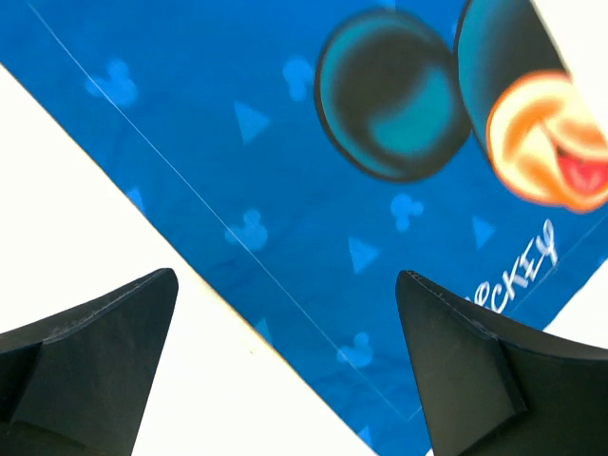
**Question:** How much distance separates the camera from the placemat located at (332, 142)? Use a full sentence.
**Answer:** The placemat located at (332, 142) lies at roughly 13.1 in from the camera.

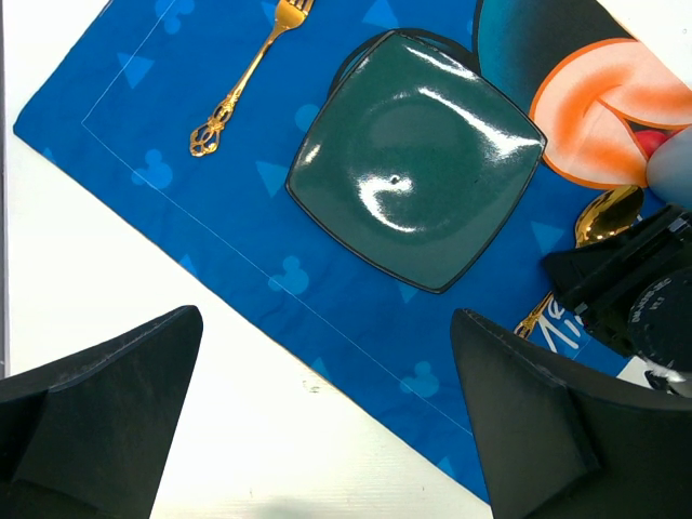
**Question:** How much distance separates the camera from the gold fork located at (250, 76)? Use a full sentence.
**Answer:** The gold fork located at (250, 76) lies at roughly 14.7 in from the camera.

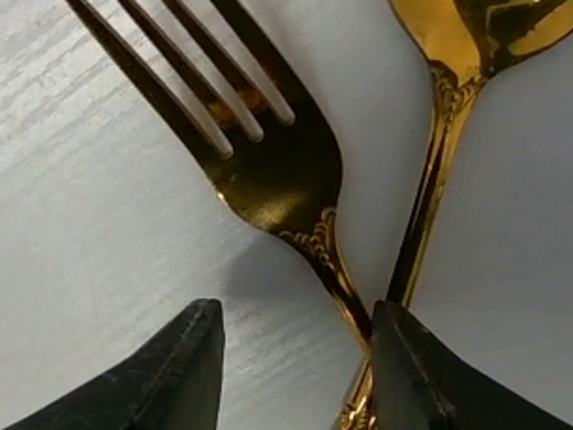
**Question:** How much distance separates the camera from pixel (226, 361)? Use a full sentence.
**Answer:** Pixel (226, 361) lies at roughly 6.5 in from the camera.

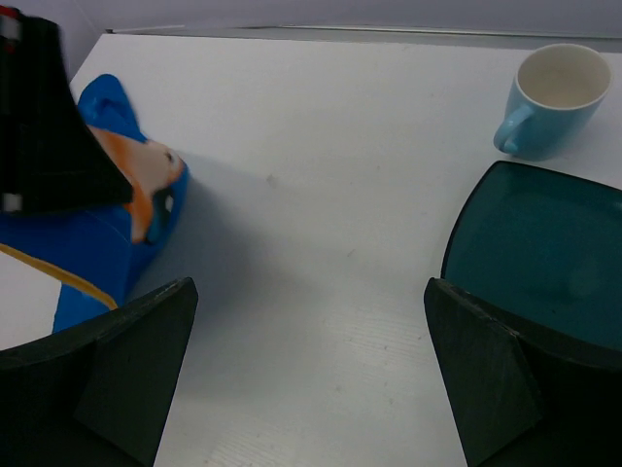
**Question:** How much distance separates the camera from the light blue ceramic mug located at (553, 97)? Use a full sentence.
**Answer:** The light blue ceramic mug located at (553, 97) lies at roughly 15.7 in from the camera.

